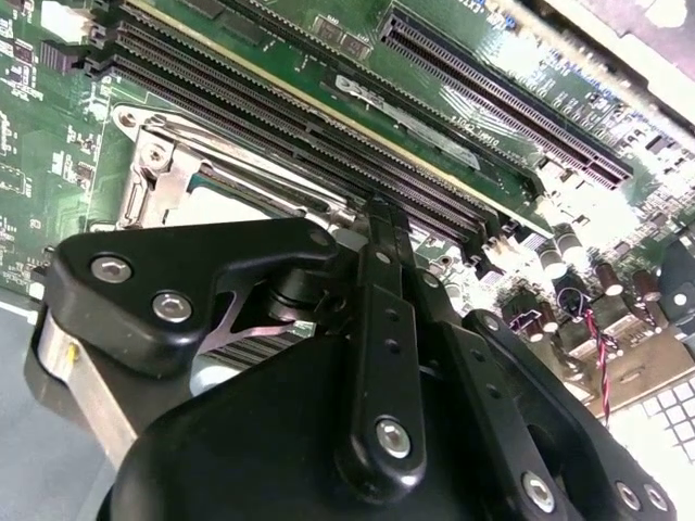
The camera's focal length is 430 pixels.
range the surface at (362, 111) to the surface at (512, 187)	0.05 m.
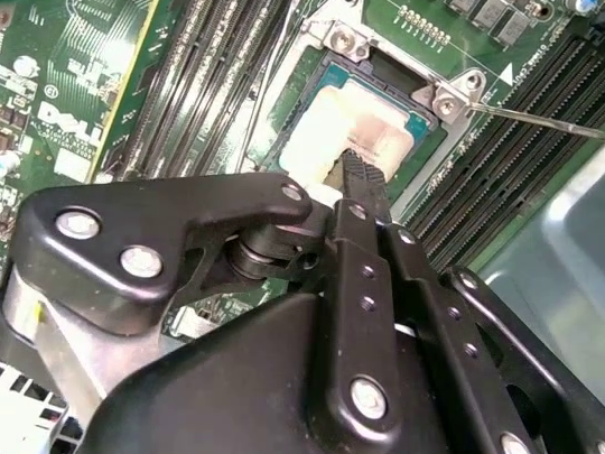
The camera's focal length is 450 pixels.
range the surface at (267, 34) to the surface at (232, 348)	0.13 m.
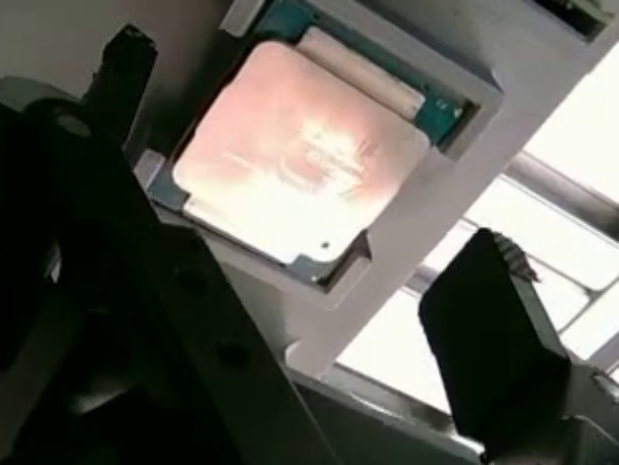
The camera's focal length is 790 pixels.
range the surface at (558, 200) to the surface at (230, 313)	0.14 m.
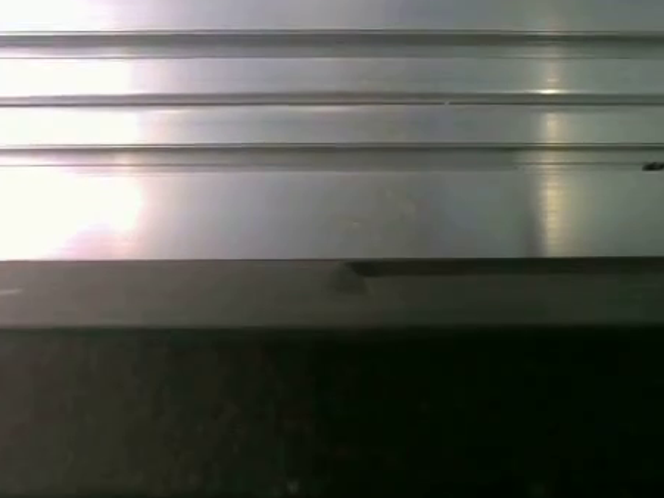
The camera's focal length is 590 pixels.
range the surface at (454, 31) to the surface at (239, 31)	0.08 m.
